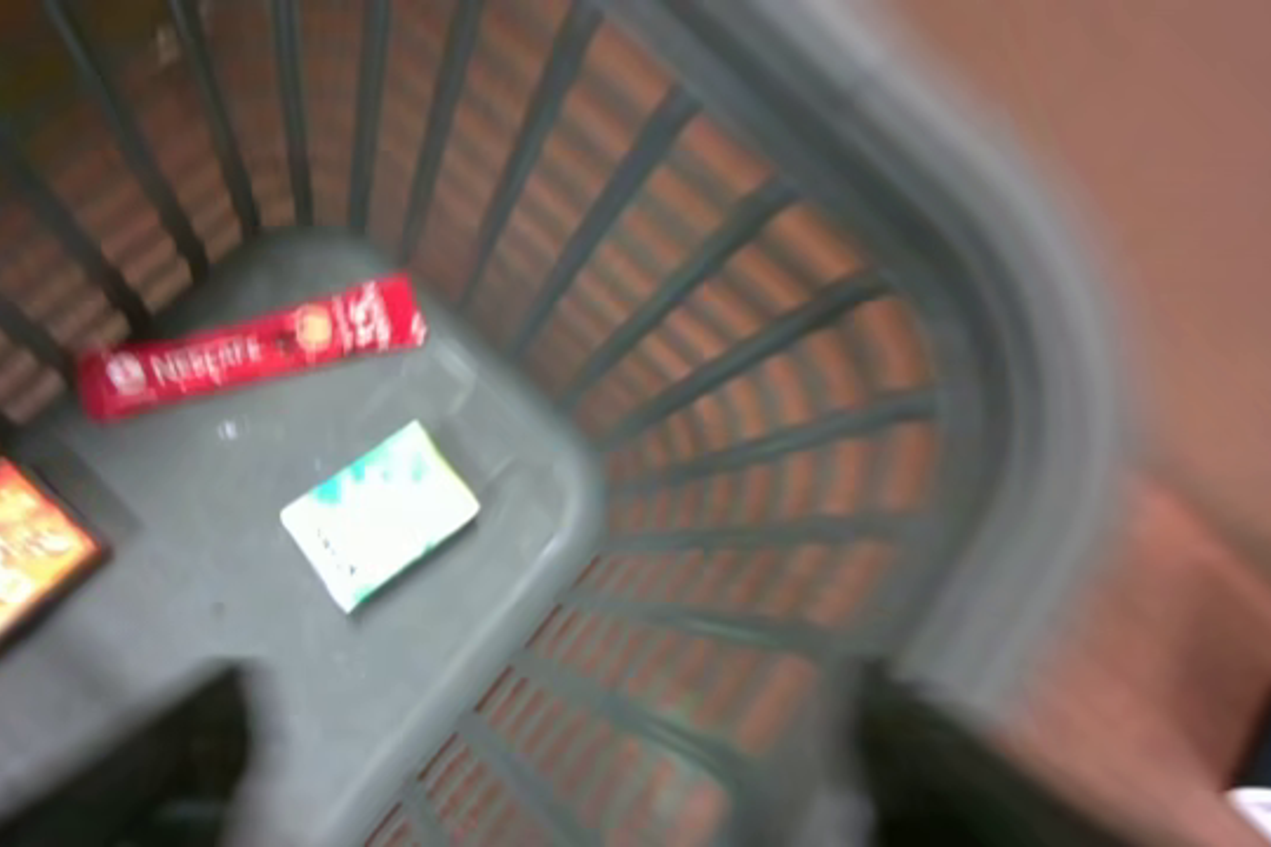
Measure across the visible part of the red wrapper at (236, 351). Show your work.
Physical size ≈ 15.4 cm
Edges: (78, 389), (417, 308)
Apparent size = sqrt((417 - 78)^2 + (389 - 308)^2) = 349 px
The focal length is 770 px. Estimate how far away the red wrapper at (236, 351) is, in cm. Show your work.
Distance from the camera = focal length * physical size / apparent size = 770 * 15.4 / 349 = 34.0 cm
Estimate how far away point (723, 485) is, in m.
0.284
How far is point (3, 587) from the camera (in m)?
0.302
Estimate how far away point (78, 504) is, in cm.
33.8
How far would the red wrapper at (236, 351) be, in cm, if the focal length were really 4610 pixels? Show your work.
Distance from the camera = focal length * physical size / apparent size = 4610 * 15.4 / 349 = 203.4 cm
